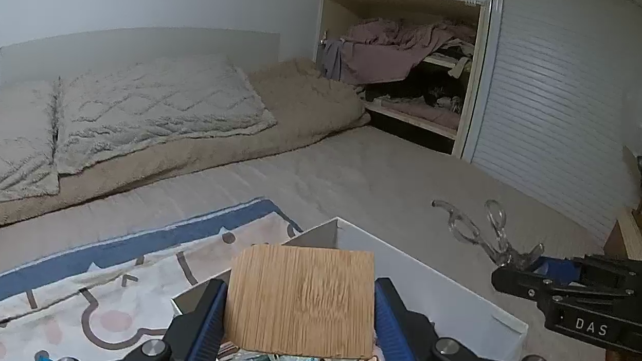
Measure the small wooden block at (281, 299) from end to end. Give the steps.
Real size ≈ 5.3 cm
Edges: (228, 295), (373, 306)
Apparent size = sqrt((373 - 228)^2 + (306 - 295)^2) = 145 px
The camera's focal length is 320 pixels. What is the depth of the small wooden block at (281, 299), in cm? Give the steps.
Distance from the camera = focal length * real size / apparent size = 320 * 5.3 / 145 = 11.7 cm
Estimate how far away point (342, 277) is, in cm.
11.4
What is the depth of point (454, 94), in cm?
116.6
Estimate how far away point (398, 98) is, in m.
1.29
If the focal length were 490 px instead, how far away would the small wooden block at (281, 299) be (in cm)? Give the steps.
Distance from the camera = focal length * real size / apparent size = 490 * 5.3 / 145 = 17.9 cm
